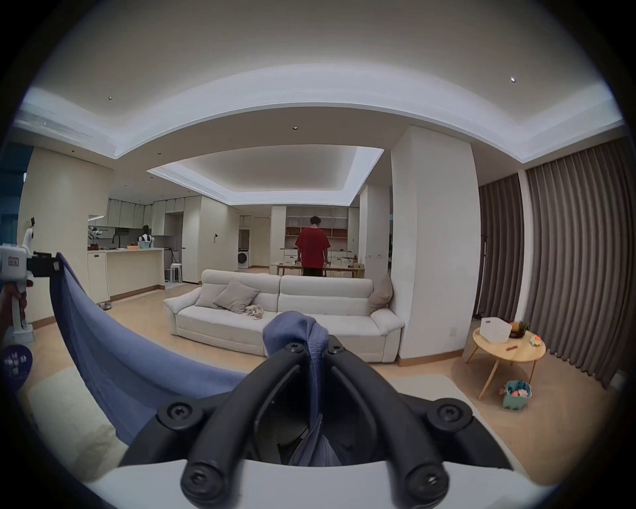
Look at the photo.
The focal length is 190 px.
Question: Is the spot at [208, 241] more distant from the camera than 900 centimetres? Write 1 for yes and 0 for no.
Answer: 0

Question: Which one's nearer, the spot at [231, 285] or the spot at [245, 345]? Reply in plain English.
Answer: In the comparison between the spot at [231, 285] and the spot at [245, 345], the closer to the camera is the spot at [245, 345].

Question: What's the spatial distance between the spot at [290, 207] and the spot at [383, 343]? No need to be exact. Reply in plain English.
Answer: Measured in 3D, the distance from the spot at [290, 207] to the spot at [383, 343] is 494 centimetres.

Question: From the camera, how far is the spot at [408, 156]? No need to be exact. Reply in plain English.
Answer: The distance from the camera to the spot at [408, 156] is 152 centimetres.

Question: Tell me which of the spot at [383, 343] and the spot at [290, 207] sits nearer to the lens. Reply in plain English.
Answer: Of the spot at [383, 343] and the spot at [290, 207], the camera is closer to the spot at [383, 343].

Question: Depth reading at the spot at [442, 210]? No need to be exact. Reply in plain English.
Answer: From the lens, the spot at [442, 210] is about 144 centimetres away.

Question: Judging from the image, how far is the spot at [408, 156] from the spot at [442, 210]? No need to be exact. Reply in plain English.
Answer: The Euclidean distance from the spot at [408, 156] to the spot at [442, 210] measures 61 centimetres.

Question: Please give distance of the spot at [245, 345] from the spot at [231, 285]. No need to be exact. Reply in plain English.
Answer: distance from the spot at [245, 345] to the spot at [231, 285] is roughly 79 centimetres

